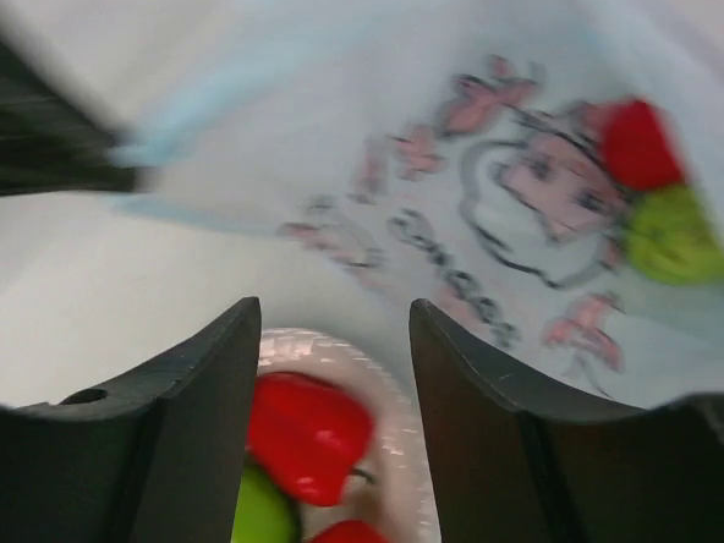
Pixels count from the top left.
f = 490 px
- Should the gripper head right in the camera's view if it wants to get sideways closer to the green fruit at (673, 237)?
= yes
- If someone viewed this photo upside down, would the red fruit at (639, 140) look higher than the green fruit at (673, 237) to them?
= no
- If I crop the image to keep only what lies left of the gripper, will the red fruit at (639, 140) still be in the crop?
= no
